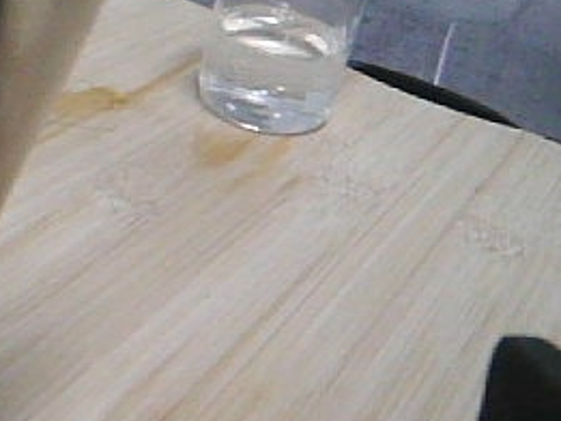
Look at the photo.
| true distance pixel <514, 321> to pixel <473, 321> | 0.011 meters. |
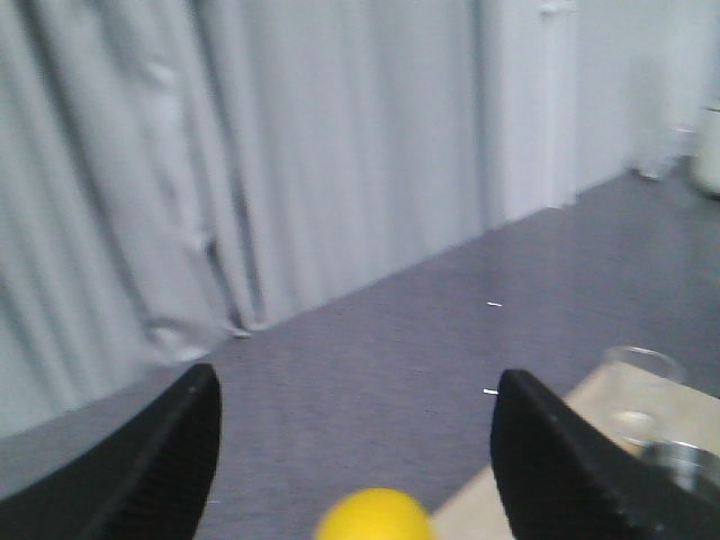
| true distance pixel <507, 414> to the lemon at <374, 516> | 0.234 meters. |
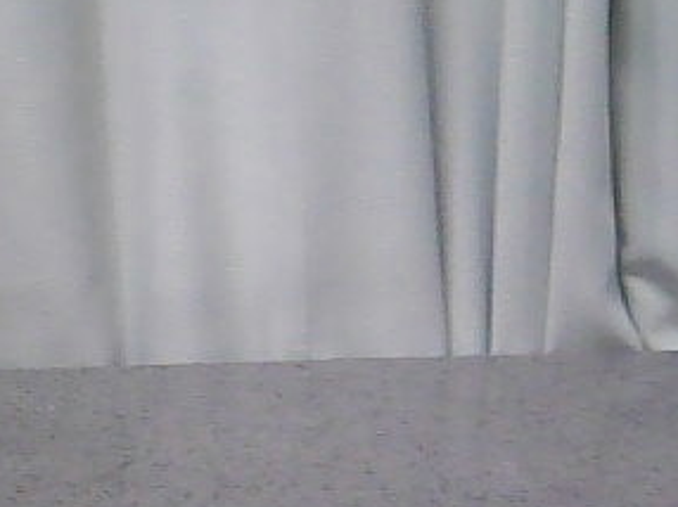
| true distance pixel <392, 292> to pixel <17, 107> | 0.241 meters. |
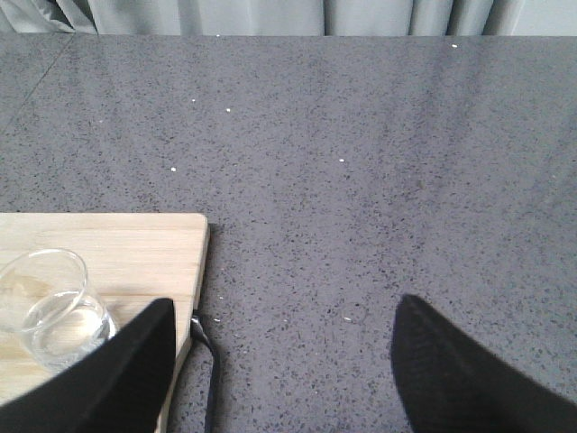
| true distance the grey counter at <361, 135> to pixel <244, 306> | 0.215 meters. |
